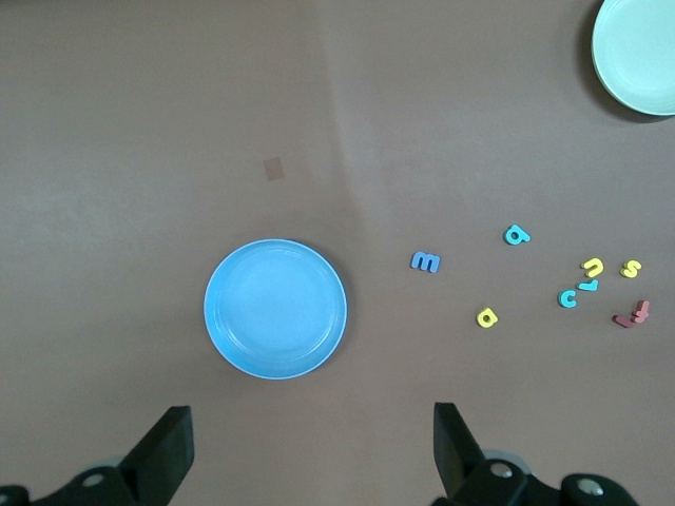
Question: What distance separates the blue plate at column 275, row 309 from the camera?
Answer: Around 0.584 m.

Question: What distance separates the spot at column 641, row 484 from the camera?
Answer: Around 0.609 m.

Question: What distance separates the spot at column 570, row 111 from the camera?
Answer: Around 0.563 m.

